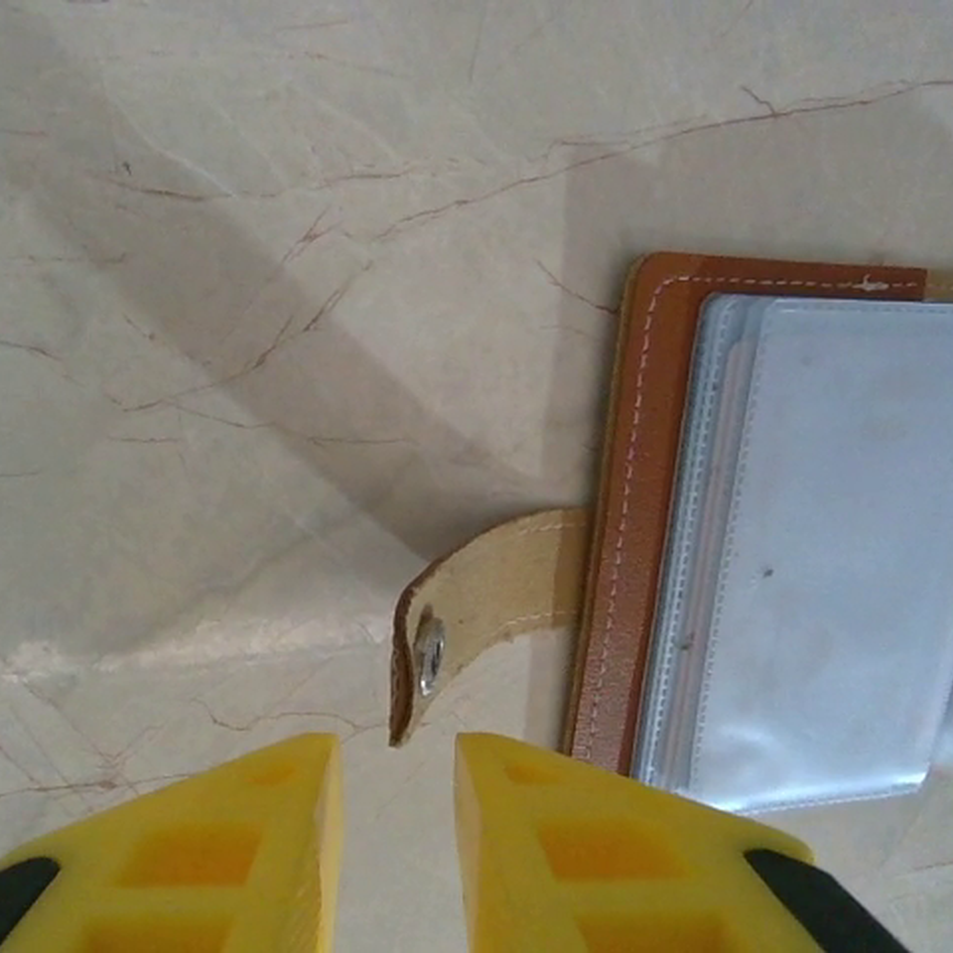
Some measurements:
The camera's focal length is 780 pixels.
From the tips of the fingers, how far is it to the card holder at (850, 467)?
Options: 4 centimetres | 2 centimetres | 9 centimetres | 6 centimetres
9 centimetres
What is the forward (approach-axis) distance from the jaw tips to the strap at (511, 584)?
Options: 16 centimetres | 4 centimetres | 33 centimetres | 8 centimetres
4 centimetres
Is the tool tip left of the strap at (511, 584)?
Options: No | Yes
Yes
